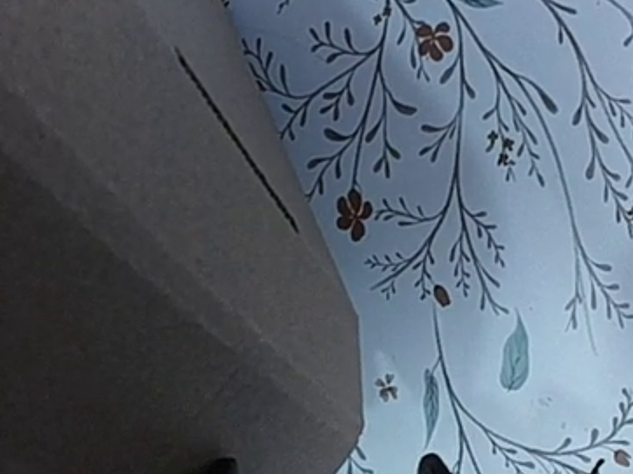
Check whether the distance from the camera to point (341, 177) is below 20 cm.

no

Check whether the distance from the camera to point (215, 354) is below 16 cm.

yes

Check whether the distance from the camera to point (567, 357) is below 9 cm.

no

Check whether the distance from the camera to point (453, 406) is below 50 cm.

yes

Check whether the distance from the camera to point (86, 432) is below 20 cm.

yes

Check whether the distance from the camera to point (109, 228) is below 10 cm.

yes

